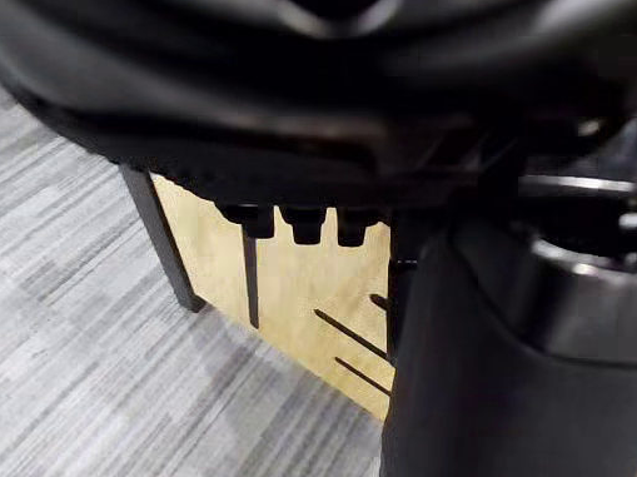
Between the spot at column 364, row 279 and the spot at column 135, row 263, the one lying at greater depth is the spot at column 135, row 263.
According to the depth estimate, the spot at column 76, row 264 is 27.2 inches from the camera.
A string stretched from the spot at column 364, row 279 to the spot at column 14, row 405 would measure 23.8 inches.
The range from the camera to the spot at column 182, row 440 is 21.4 inches.
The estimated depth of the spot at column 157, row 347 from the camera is 24.4 inches.
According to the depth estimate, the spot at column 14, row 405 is 21.6 inches from the camera.
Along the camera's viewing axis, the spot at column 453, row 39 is 1.6 inches out.
